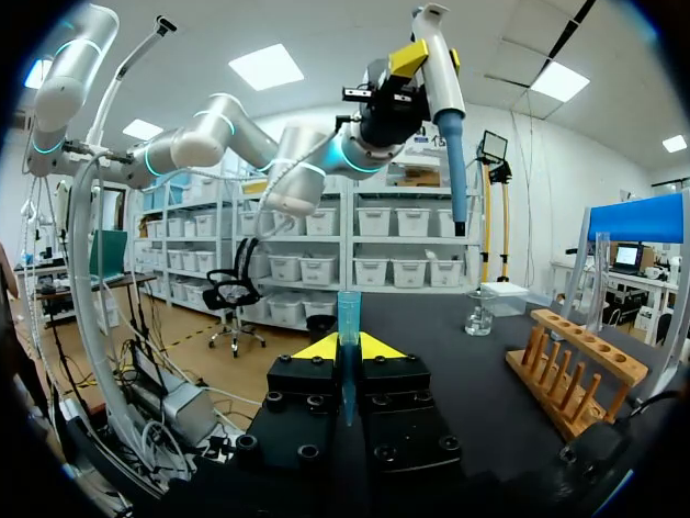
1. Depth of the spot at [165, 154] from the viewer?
approx. 0.386 m
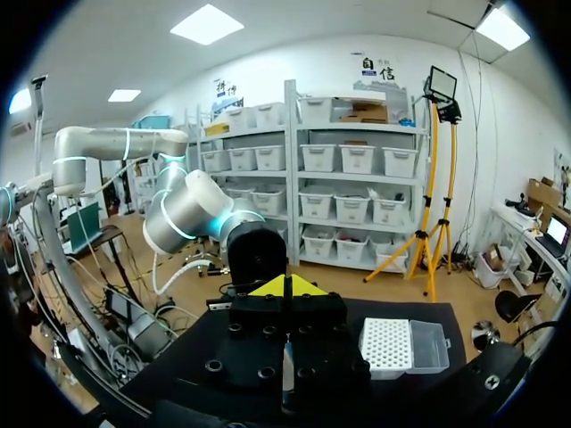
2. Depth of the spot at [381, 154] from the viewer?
approx. 1.458 m
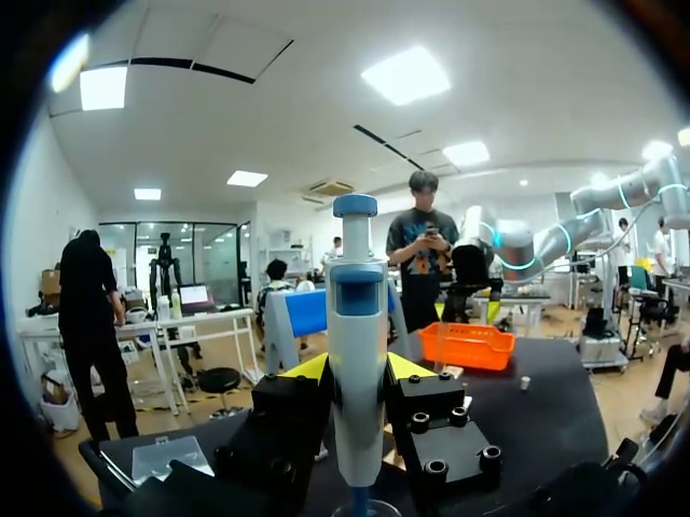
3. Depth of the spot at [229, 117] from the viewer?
approx. 1.740 m
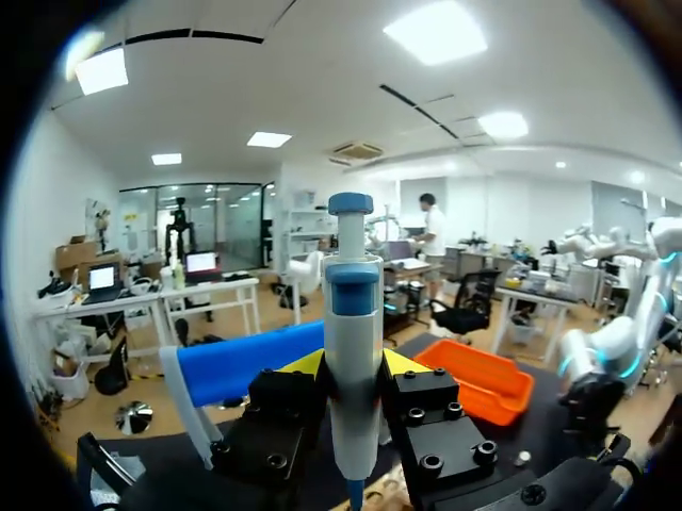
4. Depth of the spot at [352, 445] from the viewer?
approx. 0.091 m
